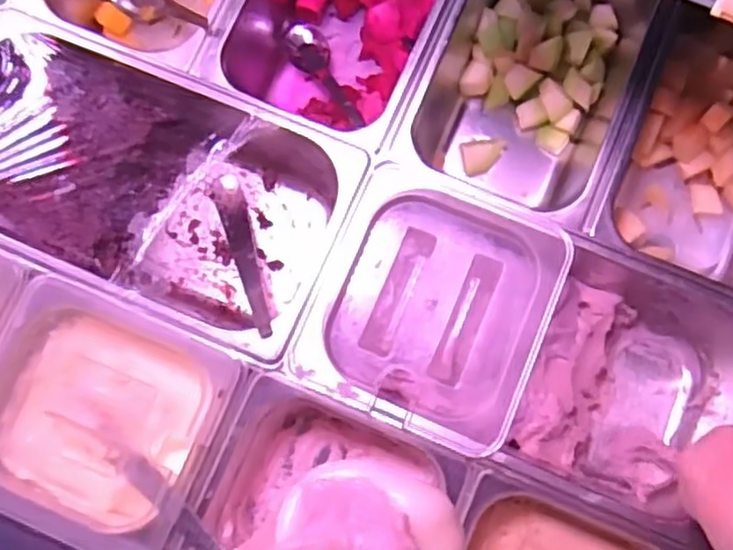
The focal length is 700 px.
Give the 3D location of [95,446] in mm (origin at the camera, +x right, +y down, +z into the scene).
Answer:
(-194, 123, 520)

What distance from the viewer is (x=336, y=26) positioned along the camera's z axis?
64.4cm

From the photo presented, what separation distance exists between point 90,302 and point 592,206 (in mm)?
377

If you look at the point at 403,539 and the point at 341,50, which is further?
the point at 341,50

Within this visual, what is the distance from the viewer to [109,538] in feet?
1.57

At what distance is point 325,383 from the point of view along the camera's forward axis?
0.50 meters

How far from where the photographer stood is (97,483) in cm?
52.5

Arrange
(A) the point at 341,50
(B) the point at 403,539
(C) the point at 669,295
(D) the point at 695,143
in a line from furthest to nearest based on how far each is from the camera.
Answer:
(A) the point at 341,50 > (D) the point at 695,143 > (C) the point at 669,295 > (B) the point at 403,539

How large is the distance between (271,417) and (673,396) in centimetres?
32.9

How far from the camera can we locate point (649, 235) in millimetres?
583

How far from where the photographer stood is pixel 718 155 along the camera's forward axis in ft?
1.81

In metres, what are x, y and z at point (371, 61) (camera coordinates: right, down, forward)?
(0.006, -0.196, 0.635)

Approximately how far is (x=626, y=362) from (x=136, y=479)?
1.289ft

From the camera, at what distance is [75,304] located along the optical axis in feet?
1.74

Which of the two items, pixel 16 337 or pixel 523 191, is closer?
pixel 16 337

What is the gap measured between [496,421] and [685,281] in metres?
0.17

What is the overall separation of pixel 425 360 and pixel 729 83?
0.34 meters

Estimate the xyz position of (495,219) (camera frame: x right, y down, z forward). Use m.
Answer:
(0.097, -0.041, 0.513)

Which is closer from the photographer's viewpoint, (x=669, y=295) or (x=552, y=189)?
(x=669, y=295)

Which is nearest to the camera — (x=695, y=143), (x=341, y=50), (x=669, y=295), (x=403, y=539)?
(x=403, y=539)

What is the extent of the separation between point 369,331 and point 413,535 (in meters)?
0.20

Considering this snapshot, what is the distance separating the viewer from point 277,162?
24.69 inches

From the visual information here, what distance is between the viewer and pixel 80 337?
56.0 centimetres
